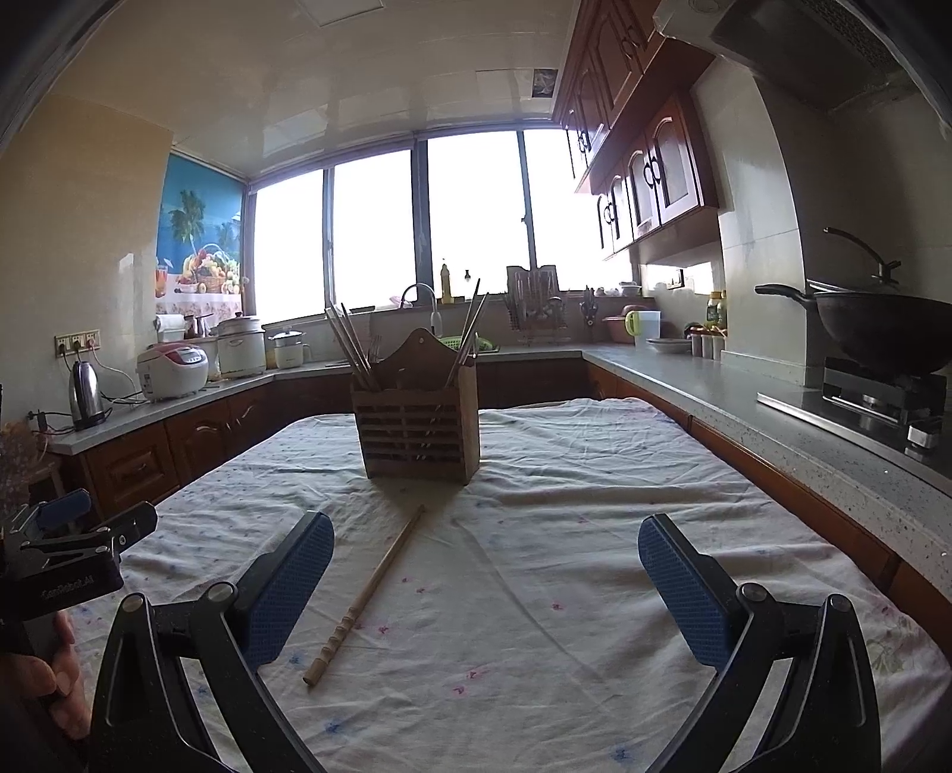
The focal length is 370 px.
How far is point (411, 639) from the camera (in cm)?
19.6
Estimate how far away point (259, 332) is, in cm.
158.8
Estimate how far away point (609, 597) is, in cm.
21.8
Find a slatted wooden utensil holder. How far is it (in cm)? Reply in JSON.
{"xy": [417, 427], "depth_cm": 42.8}
